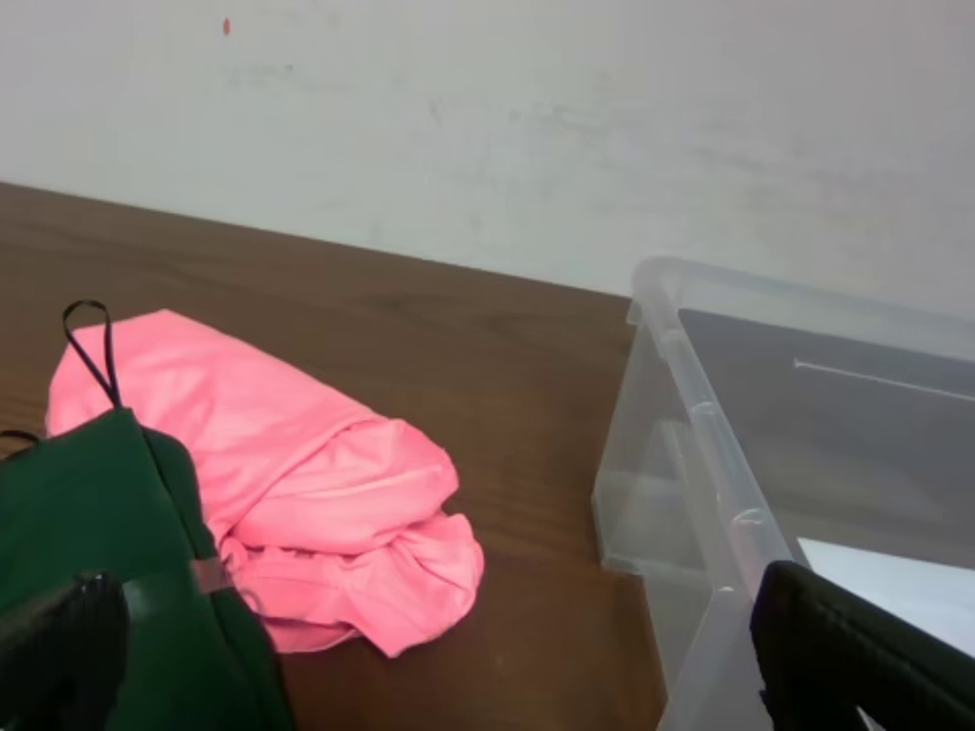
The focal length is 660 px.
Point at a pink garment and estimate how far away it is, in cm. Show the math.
Pixel: (326, 480)
Edges: (208, 522), (379, 416)
Span in pixels = √((379 − 208)² + (522 − 416)²) = 201 px
Real span ≈ 8.8 cm
Distance from the camera = focal length × real span ÷ span in pixels = 660 × 8.8 ÷ 201 = 28.9 cm
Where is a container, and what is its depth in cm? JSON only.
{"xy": [839, 437], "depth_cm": 36.8}
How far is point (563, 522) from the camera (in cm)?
35.6
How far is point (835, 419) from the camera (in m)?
0.36
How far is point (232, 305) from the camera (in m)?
0.49
